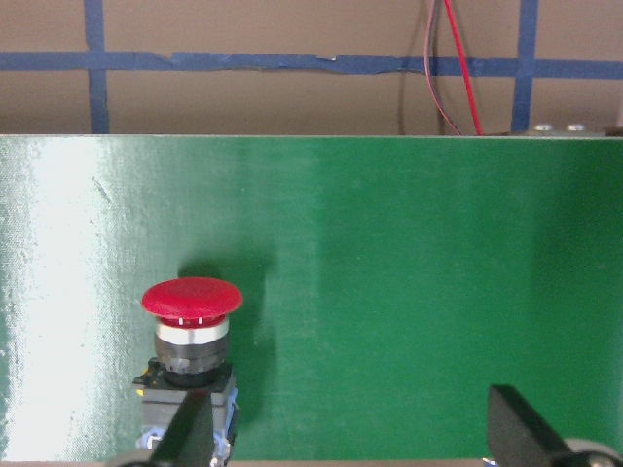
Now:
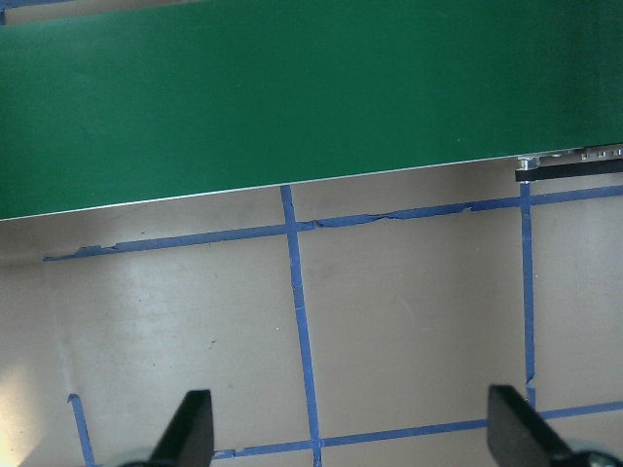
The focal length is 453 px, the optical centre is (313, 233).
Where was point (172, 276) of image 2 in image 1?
out of view
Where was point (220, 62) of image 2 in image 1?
out of view
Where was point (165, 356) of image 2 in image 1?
out of view
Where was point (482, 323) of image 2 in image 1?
out of view
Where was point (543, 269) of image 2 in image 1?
out of view
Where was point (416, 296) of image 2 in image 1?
out of view
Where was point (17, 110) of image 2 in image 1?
out of view
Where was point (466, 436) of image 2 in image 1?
out of view
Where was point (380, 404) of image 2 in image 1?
out of view
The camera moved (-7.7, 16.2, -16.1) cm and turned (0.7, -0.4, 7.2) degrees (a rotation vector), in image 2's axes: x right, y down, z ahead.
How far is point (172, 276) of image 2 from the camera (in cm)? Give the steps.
In image 1: out of view, so can't triangulate
Depth by eye ≈ 45.6 cm
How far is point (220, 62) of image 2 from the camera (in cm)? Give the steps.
In image 1: out of view, so can't triangulate
Depth by eye ≈ 35.8 cm
